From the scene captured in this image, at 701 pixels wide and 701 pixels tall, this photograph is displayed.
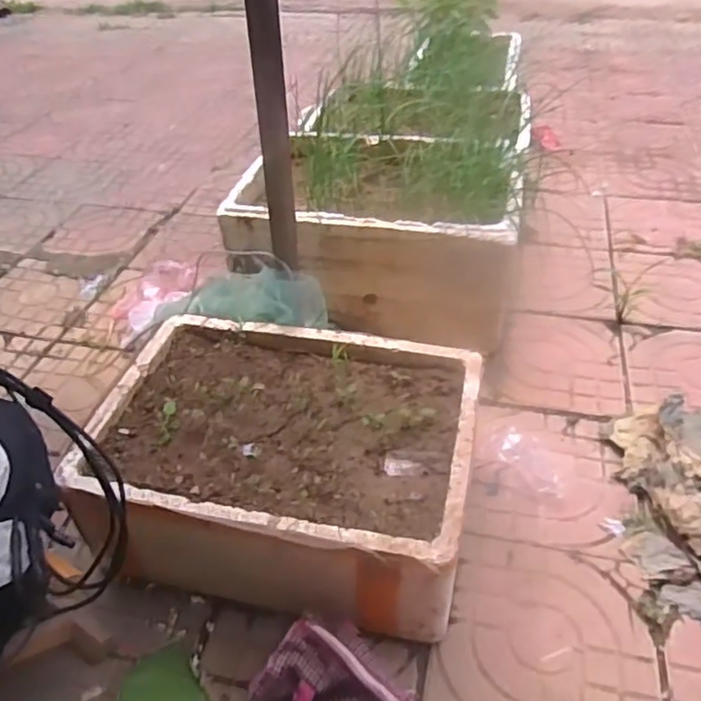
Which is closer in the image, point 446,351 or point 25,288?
point 446,351

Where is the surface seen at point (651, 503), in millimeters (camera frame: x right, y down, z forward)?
(484, 246, 1028)

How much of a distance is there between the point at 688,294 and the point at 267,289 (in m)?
0.97

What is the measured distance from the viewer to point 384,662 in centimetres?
86.8

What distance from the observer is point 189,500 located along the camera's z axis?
83.2 cm

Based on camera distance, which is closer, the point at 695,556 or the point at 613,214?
the point at 695,556

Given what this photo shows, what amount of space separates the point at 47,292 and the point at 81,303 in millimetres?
121

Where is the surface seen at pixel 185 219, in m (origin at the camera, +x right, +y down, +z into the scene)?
(-0.485, -0.384, 1.867)

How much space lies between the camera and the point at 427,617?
0.83 m

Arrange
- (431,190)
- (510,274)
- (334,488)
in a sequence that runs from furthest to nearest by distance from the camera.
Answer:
(431,190)
(510,274)
(334,488)

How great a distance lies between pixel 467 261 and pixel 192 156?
1406 mm

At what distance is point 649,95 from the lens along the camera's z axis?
237.0cm

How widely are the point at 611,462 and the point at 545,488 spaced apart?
144 mm

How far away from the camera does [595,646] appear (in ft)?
2.84

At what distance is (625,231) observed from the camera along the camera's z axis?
5.593ft

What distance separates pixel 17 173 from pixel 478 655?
2111 millimetres

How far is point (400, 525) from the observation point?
0.82 m

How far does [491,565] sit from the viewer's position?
37.98 inches

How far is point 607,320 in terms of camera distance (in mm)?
1416

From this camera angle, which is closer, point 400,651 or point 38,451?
point 38,451

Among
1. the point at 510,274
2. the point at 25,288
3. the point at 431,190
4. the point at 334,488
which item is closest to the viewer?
the point at 334,488

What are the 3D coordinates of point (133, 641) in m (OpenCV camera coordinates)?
(-0.316, 0.425, 0.918)

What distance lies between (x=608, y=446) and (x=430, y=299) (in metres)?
0.43
